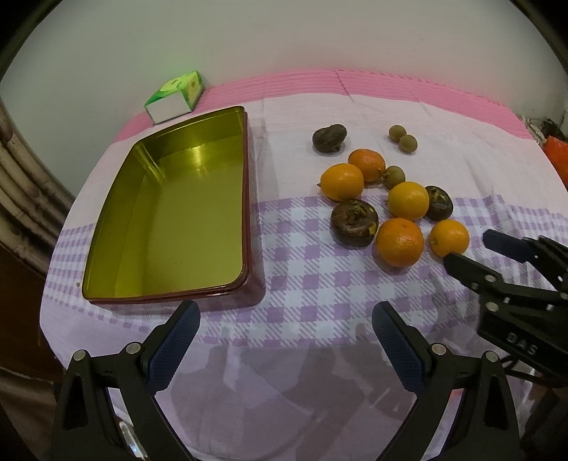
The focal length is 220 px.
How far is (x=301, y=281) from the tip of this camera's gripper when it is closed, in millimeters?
45

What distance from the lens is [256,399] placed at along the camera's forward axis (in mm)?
131

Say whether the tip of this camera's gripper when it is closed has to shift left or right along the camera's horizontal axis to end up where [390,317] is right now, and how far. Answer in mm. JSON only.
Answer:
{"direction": "right", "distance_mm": 49}

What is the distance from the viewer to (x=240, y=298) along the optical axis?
0.480 ft

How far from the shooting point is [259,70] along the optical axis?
39.4 cm

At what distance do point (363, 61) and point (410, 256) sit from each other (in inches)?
19.02

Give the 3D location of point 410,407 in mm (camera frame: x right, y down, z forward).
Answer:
(97, 130, 110)

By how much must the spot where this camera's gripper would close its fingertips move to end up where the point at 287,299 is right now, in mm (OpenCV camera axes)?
(2, 13, 37)

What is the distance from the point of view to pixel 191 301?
0.328 feet

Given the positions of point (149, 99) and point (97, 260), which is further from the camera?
point (149, 99)

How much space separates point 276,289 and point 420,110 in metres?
0.39

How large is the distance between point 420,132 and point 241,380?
0.38 m

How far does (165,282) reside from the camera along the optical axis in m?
0.19

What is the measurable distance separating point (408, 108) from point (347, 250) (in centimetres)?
31.3

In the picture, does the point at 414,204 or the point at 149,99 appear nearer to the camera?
the point at 414,204

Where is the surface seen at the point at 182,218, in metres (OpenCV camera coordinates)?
(-0.112, -0.023, 0.220)

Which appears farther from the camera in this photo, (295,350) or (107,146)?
(107,146)

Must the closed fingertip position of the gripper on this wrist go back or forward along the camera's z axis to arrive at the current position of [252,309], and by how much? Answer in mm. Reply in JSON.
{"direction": "forward", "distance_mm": 36}

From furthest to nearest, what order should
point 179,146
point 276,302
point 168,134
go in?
point 179,146 > point 168,134 > point 276,302

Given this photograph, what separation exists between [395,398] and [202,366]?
6.07 inches

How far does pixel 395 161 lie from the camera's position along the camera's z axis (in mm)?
227

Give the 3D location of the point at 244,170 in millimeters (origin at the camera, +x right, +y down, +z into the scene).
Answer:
(-33, -58, 172)

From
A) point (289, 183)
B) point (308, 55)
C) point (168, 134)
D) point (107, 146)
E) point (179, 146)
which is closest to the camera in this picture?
point (289, 183)

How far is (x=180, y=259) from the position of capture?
197 millimetres

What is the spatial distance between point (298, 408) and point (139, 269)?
0.20 metres

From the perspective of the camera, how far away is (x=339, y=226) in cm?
17.2

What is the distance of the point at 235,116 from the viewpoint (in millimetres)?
248
